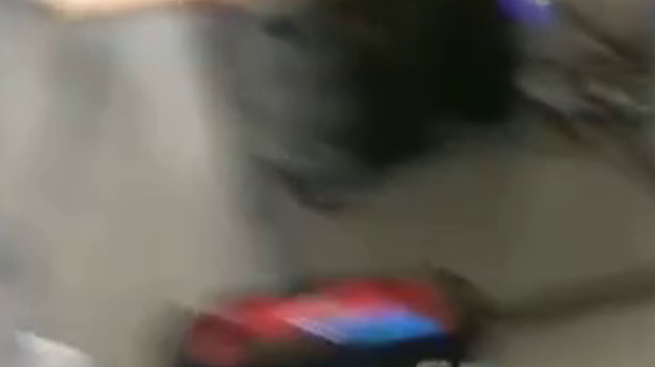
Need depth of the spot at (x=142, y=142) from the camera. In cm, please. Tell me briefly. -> The z-distance from the camera to the spot at (x=142, y=142) is 282.0 centimeters.
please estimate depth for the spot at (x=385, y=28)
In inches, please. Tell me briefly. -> The range from the camera to the spot at (x=385, y=28) is 85.7 inches.
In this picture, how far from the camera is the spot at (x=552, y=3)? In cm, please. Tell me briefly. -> The camera sees the spot at (x=552, y=3) at a depth of 303.7 centimeters.
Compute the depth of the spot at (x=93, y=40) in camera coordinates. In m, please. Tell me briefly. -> Measured from the camera, the spot at (x=93, y=40) is 3.851 meters away.
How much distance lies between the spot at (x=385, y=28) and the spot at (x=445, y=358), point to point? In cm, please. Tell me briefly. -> Taking depth into account, the spot at (x=385, y=28) and the spot at (x=445, y=358) are 117.2 centimeters apart.
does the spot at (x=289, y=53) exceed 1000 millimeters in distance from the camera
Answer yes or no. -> Yes
